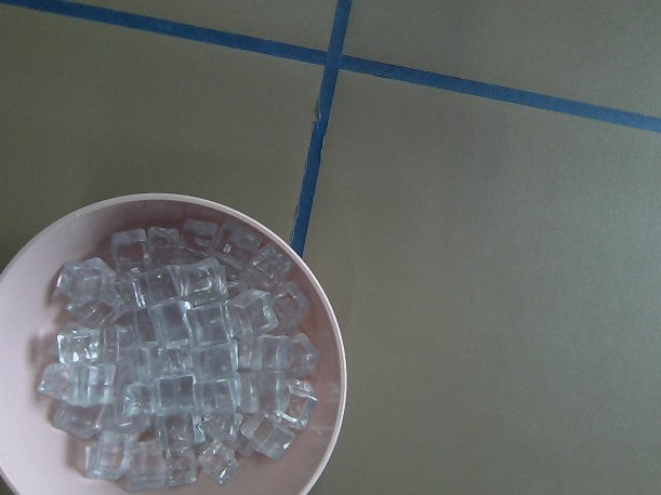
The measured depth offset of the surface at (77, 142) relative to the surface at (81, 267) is 5.3 centimetres.
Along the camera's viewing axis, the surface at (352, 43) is 36.0 centimetres out.
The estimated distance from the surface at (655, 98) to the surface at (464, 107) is 14.1 centimetres.
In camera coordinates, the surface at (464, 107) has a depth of 36.4 centimetres.
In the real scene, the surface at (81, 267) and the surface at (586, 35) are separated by 38.1 centimetres, point to point.
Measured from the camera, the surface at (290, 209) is 36.4 centimetres away.
